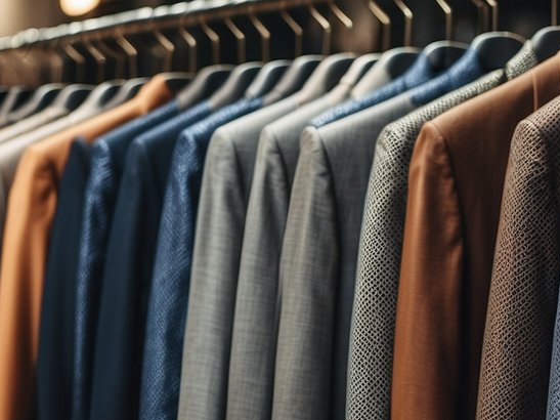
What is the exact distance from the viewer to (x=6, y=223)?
2.24m

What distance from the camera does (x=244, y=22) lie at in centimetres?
401

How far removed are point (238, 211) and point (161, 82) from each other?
0.61 m

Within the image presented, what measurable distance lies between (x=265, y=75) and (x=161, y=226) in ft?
1.24

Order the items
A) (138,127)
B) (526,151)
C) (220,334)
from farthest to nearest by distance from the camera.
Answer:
1. (138,127)
2. (220,334)
3. (526,151)

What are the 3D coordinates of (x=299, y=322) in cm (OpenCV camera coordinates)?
(3, 15, 166)

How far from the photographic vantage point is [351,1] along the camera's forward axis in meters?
3.67

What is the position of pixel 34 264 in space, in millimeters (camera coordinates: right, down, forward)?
(-442, 98, 2197)

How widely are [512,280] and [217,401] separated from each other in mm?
507

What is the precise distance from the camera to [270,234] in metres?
1.76

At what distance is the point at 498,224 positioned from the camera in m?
1.60

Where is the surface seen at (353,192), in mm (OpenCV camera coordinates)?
(100, -24, 1710)

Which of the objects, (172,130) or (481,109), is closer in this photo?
(481,109)

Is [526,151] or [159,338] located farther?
[159,338]

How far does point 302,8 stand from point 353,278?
7.07 feet

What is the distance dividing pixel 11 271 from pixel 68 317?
17 centimetres

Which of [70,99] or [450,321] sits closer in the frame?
[450,321]

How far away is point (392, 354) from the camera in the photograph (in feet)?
5.22

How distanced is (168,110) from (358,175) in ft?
1.89

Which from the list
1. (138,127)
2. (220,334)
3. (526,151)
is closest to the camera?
(526,151)

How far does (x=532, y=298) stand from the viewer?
4.84ft

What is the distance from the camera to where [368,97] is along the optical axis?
1.80 meters

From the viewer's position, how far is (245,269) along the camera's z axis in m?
1.75
